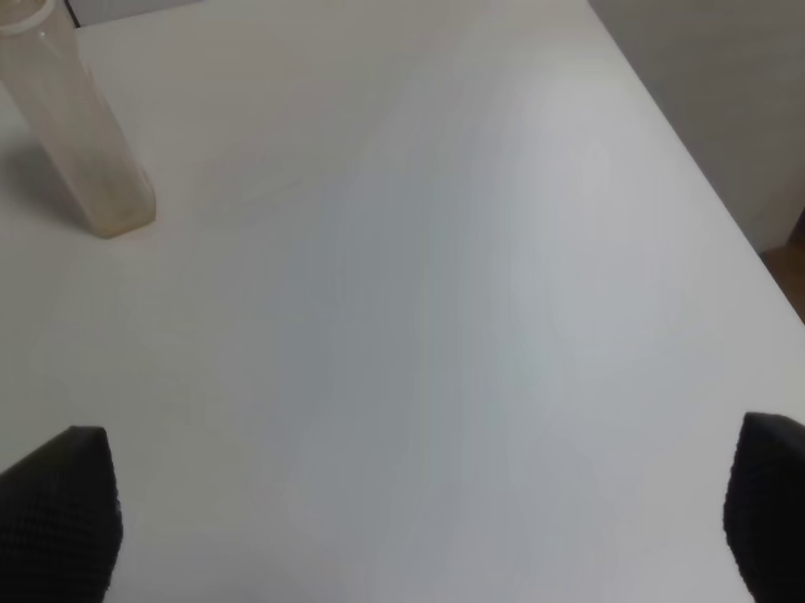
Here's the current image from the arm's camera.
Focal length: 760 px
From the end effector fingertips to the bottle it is 15 inches.
